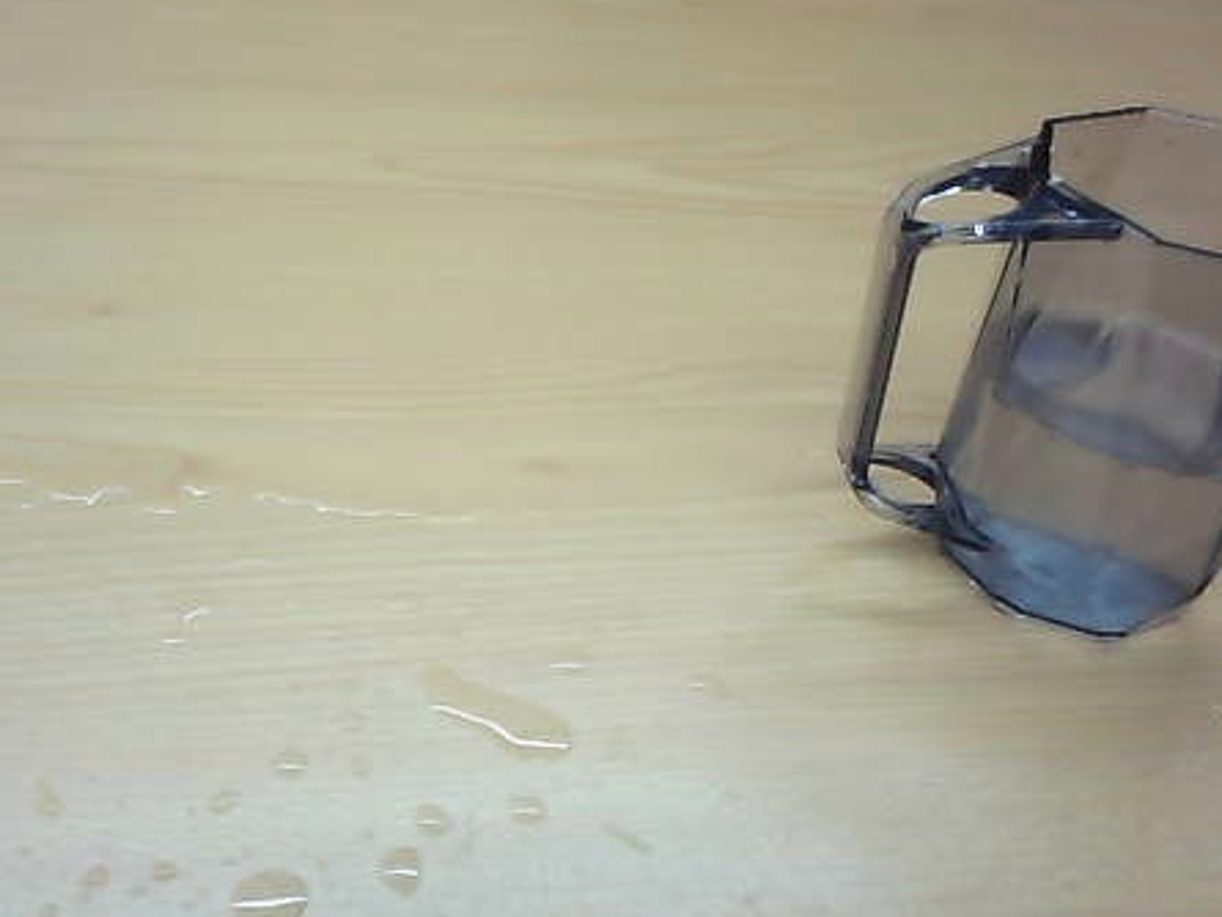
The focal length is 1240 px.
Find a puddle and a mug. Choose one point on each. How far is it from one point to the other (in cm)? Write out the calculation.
Puddle: pixel (67, 792), depth ≈ 24.5 cm
Mug: pixel (1110, 377), depth ≈ 25.9 cm
Gap in the image plane ≈ 22.6 cm
Depth gap = 25.9 - 24.5 = 1.4 cm
Distance = √(gap in the image plane² + depth gap²) = √(22.6² + 1.4²) = 22.6 cm
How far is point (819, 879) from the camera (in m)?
0.24
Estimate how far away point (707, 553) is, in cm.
31.7
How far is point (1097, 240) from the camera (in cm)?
24.5
